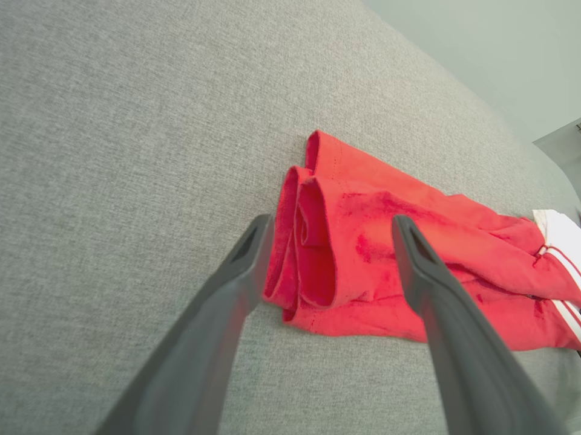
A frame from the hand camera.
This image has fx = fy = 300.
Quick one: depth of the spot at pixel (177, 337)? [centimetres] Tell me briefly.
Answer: Measured from the camera, the spot at pixel (177, 337) is 6.5 cm away.
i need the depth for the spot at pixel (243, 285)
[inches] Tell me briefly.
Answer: The depth of the spot at pixel (243, 285) is 3.1 in.
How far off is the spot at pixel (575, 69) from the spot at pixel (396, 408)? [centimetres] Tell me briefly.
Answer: From the spot at pixel (396, 408) to the spot at pixel (575, 69) it is 90.7 cm.
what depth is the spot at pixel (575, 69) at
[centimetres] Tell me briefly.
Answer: Along the camera's viewing axis, the spot at pixel (575, 69) is 61.5 cm out.
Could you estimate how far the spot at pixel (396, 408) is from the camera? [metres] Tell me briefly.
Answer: The spot at pixel (396, 408) appears at a camera distance of 0.187 m.
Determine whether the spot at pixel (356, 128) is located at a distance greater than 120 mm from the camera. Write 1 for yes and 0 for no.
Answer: 1
